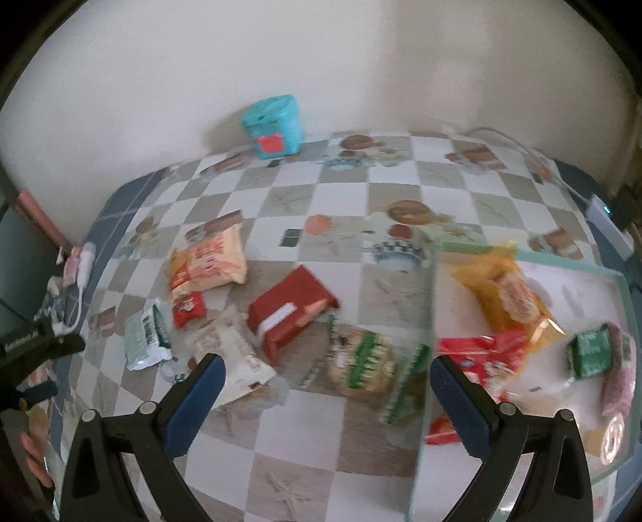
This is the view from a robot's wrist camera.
[request] Distance of pixel [420, 389] from the lens?
[reply] 16.9 centimetres
[request] Distance of pixel [207, 254] from the lens?
[reply] 22.3 centimetres
[request] Distance of pixel [202, 132] from the lens?
[reply] 39.5 centimetres
[request] Distance of pixel [155, 186] from the lens?
[reply] 42.4 centimetres
[request] Distance of pixel [531, 209] from the lens?
[reply] 23.3 centimetres
[request] Distance of pixel [208, 242] from the lens?
[reply] 22.7 centimetres
[request] Could you estimate how far pixel [377, 379] is from the camera?
[reply] 16.0 centimetres
